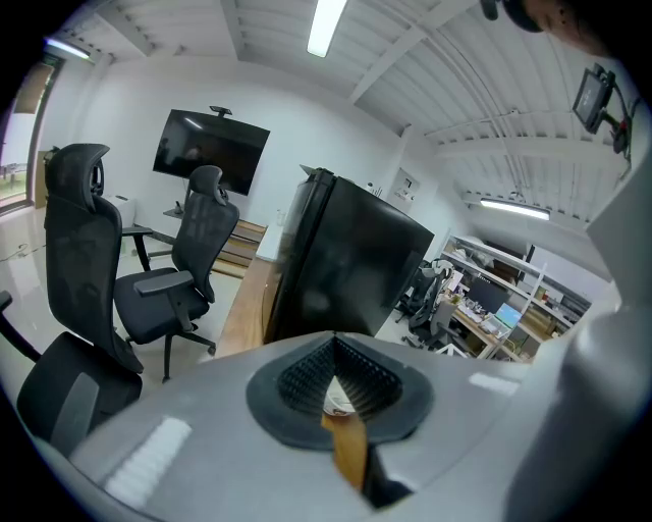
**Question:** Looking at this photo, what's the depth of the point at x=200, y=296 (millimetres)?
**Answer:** About 720 mm.

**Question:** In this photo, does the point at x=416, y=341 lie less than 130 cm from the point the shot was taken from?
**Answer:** No

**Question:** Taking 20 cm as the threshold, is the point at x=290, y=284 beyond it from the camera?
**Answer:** Yes

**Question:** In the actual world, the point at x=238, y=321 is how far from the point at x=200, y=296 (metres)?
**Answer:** Somewhere around 0.540 m.

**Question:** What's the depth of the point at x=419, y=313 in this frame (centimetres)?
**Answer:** Its depth is about 148.0 cm.

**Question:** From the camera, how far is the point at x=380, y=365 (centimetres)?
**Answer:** The depth is 6.7 cm.

